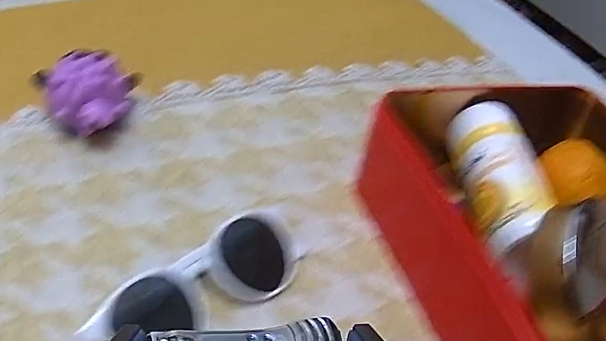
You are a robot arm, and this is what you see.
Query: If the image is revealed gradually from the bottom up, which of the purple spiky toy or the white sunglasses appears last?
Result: the purple spiky toy
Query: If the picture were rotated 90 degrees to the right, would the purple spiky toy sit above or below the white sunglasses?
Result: above
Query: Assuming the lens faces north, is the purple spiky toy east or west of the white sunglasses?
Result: west
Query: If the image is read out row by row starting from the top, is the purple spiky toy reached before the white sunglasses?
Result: yes
